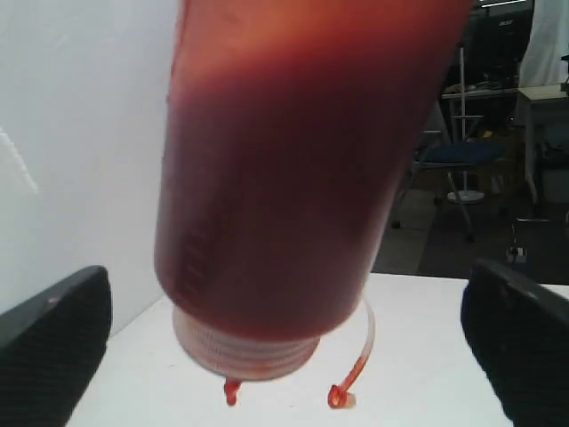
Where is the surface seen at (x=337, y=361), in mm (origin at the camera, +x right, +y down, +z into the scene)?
(64, 196, 513)

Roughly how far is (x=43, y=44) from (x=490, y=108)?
12.330 feet

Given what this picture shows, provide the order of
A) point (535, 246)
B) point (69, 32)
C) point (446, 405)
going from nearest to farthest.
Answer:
point (446, 405)
point (69, 32)
point (535, 246)

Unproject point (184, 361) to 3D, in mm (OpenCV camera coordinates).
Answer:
(-124, 211, 554)

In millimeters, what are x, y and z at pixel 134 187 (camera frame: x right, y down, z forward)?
(-222, -10, 657)

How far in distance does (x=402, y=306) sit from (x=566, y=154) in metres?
3.37

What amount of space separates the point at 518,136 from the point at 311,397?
138.11 inches

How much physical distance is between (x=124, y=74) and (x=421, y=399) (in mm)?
538

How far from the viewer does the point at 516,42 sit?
3427mm

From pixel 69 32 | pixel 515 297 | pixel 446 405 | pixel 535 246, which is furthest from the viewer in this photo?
pixel 535 246

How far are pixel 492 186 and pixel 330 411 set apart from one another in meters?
3.57

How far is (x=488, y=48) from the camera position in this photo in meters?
3.57

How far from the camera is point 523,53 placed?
341.6cm

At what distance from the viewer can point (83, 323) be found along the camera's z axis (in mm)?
93

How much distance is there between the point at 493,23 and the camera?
137.27 inches

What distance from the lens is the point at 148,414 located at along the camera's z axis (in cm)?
47.3

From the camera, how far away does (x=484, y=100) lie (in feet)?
11.97

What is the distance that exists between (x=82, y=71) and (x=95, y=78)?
22 mm

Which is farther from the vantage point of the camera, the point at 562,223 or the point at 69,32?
the point at 562,223

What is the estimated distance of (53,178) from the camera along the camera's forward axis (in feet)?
1.73

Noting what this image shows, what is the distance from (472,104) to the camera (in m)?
3.70

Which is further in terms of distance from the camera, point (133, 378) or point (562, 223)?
point (562, 223)

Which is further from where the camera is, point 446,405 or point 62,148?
point 62,148
